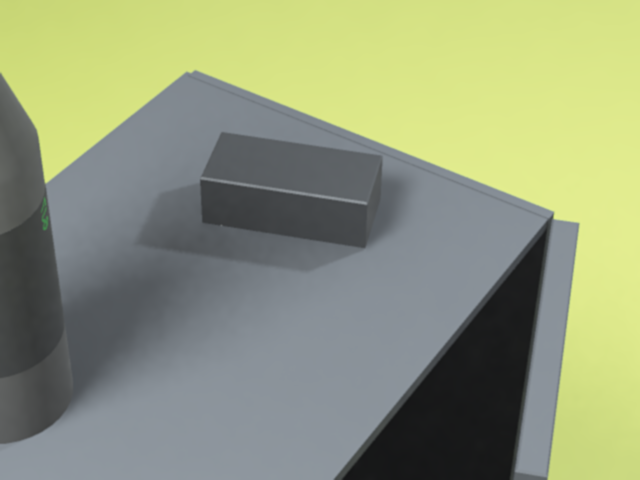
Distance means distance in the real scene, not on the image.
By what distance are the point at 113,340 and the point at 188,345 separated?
0.114 ft

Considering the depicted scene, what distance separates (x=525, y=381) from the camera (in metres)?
0.84

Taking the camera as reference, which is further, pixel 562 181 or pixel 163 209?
pixel 562 181

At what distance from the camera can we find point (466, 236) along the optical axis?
747 mm

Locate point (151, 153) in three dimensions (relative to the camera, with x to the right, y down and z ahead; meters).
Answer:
(-0.090, -0.046, 0.795)

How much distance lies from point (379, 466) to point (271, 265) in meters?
0.27

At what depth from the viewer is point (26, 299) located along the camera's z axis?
0.60 metres

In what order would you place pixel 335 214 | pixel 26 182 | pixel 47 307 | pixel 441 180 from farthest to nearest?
pixel 441 180
pixel 335 214
pixel 47 307
pixel 26 182

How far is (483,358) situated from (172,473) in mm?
267

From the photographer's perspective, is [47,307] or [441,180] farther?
[441,180]

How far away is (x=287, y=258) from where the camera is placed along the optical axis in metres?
0.73

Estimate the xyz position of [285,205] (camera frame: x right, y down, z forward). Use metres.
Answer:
(-0.017, -0.017, 0.732)

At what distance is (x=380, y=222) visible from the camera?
755mm

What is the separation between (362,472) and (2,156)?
1.571ft

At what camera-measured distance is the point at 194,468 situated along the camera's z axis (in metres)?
0.63

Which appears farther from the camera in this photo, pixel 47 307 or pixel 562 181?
pixel 562 181

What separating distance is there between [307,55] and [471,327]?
1039 millimetres

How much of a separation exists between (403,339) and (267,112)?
0.19 m

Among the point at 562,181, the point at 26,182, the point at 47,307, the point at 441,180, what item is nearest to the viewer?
the point at 26,182

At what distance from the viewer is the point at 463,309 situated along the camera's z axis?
70.8cm

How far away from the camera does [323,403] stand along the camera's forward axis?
2.169 ft

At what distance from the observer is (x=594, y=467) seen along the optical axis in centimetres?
134.4

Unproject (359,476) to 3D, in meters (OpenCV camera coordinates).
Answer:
(0.026, 0.154, 0.976)
